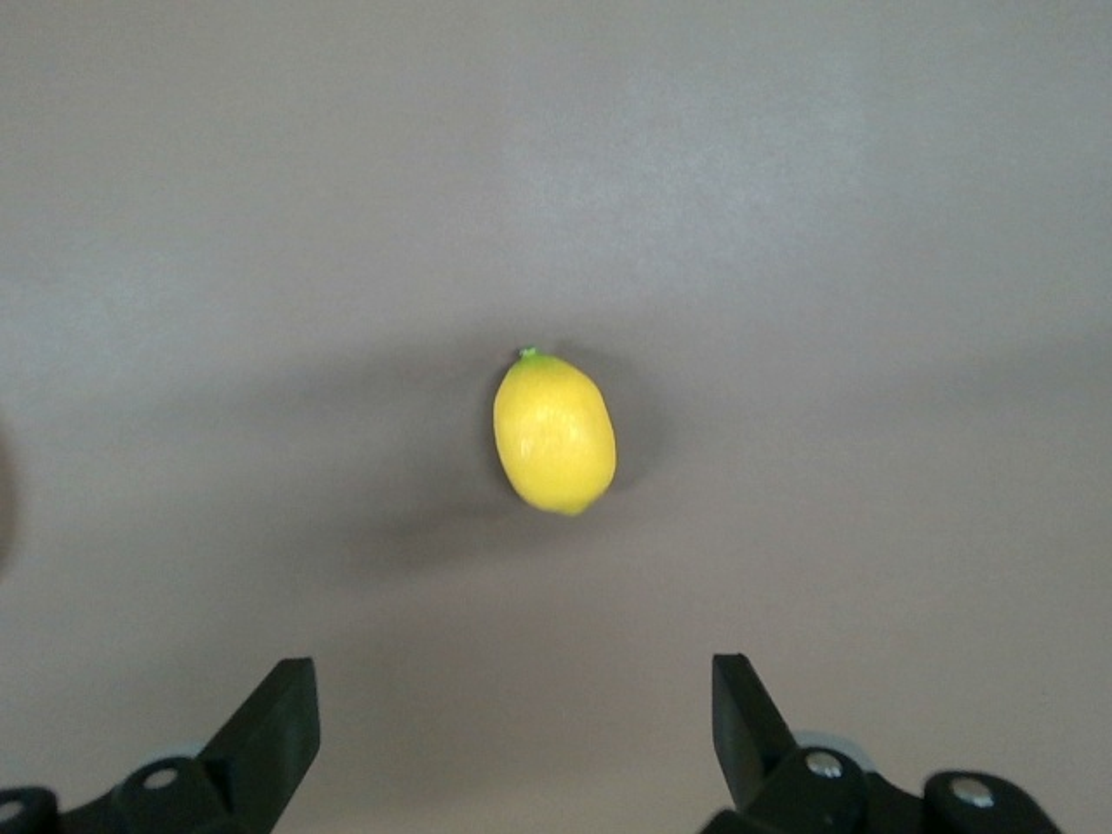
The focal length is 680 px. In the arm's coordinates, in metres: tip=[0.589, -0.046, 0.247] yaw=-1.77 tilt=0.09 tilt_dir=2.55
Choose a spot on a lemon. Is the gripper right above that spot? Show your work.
Lemon: at (556, 433)
Going straight down, the gripper lands at: (547, 466)
Error right in the picture: about 0.005 m
Error up in the picture: about 0.017 m
Picture right, in the arm's axes = (cos(yaw), sin(yaw)) = (cos(-1.77), sin(-1.77)) = (-0.198, -0.980)
Picture up, in the arm's axes = (-sin(yaw), cos(yaw)) = (0.980, -0.198)
Move = error right * picture right + error up * picture up = 0.005 * (-0.198, -0.980) + 0.017 * (0.980, -0.198) = (0.016, -0.008) m
Goal = tip + move = (0.589, -0.046) + (0.016, -0.008) = (0.605, -0.054) m
Distance to move = sqrt(0.016^2 + (-0.008)^2) = 0.018 m
Lined up (within 0.02 m)? 0.018 < 0.02, so yes
